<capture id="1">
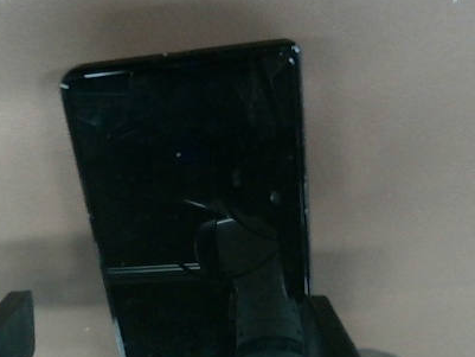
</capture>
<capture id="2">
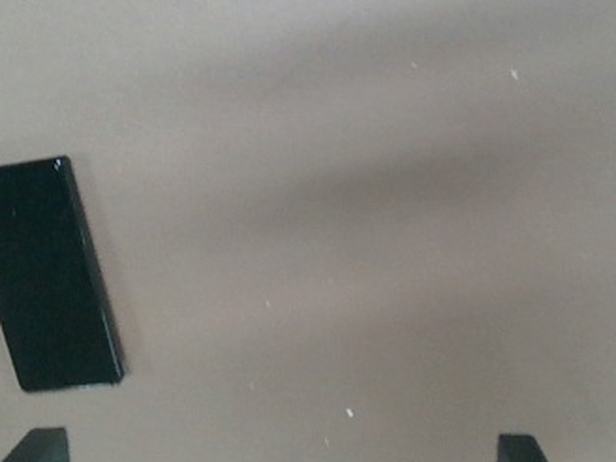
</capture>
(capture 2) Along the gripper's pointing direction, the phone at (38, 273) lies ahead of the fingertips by 31.0 cm.
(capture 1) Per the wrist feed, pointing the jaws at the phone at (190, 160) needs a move up.
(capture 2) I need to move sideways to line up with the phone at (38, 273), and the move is 18.3 cm to the left.
